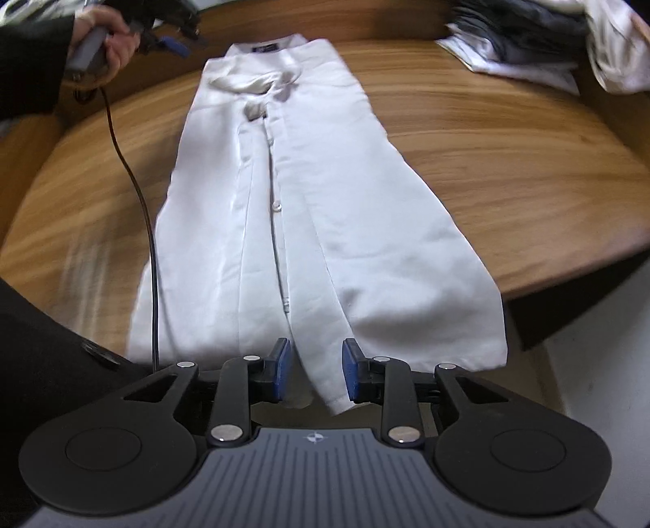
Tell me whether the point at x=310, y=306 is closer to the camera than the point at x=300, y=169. Yes
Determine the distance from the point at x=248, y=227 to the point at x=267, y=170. 7.2cm
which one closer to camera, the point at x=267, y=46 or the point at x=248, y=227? It looks like the point at x=248, y=227 is nearer.
